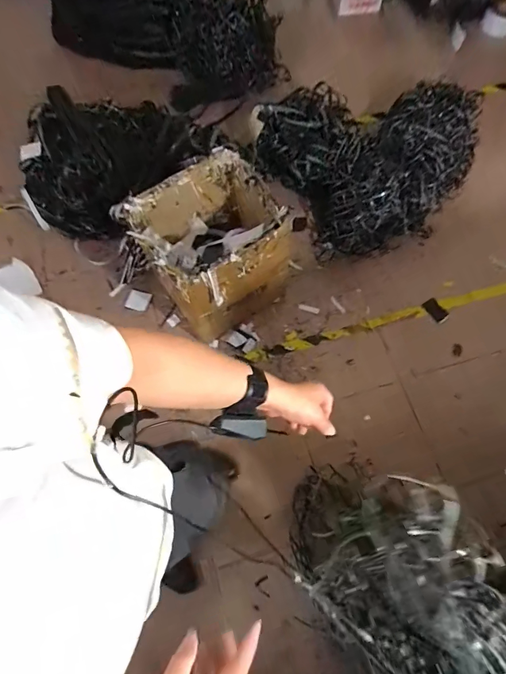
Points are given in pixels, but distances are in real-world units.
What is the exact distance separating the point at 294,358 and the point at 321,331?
0.508 feet

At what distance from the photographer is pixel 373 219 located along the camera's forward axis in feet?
4.433

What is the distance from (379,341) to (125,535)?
1.158m

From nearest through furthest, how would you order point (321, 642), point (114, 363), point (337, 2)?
point (114, 363) → point (321, 642) → point (337, 2)

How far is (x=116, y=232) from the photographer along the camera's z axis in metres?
1.587

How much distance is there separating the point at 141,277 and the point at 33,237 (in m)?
0.537

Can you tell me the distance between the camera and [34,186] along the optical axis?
147.9cm

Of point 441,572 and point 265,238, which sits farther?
point 265,238

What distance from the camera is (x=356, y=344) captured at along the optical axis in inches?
53.76

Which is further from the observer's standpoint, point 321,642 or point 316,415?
point 321,642

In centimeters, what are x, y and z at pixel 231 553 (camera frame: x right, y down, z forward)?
(-6.7, 68.5, 113.3)

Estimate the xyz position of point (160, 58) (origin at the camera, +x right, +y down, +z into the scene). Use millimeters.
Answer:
(-418, -1242, 1803)

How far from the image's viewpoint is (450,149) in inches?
54.86

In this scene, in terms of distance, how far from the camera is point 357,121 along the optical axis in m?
1.564

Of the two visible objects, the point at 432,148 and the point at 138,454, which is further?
the point at 432,148

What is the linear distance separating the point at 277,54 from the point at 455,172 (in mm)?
971

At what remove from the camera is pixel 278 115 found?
143.9 cm

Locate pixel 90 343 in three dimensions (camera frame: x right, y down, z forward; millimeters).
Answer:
(-137, 8, 320)

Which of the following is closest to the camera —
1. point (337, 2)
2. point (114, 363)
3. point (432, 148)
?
point (114, 363)

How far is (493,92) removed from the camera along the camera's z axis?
6.083ft

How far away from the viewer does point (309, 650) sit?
1.030 m

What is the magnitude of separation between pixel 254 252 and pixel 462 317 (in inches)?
33.46

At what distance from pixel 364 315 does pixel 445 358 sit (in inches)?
12.83
